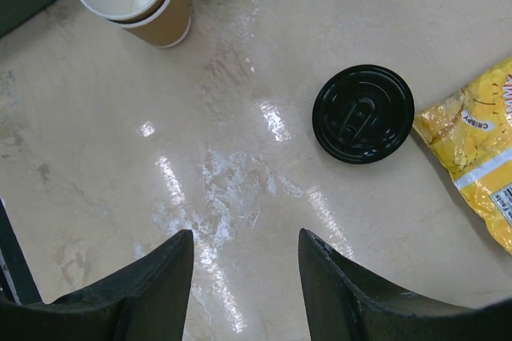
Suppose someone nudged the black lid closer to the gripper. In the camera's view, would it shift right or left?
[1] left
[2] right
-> [1]
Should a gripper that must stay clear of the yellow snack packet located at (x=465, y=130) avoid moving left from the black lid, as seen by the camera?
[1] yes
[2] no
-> [2]
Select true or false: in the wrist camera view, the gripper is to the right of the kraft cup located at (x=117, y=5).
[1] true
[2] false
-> [1]
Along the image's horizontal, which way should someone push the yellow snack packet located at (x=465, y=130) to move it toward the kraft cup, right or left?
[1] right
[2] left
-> [2]
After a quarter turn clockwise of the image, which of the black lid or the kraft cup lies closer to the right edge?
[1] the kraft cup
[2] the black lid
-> [1]
